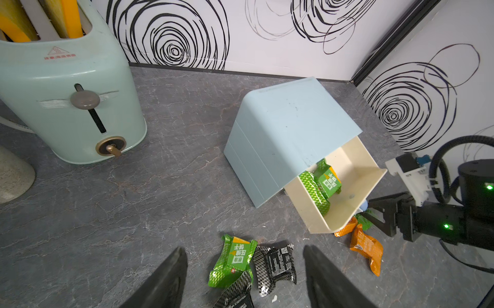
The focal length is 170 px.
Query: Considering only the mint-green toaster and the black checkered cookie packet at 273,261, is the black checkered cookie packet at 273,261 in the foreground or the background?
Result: the background
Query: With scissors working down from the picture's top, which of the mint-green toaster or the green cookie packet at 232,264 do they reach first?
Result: the mint-green toaster
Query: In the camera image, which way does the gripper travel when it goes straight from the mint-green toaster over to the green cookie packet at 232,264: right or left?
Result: right
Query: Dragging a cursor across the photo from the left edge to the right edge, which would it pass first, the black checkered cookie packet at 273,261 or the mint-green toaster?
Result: the mint-green toaster
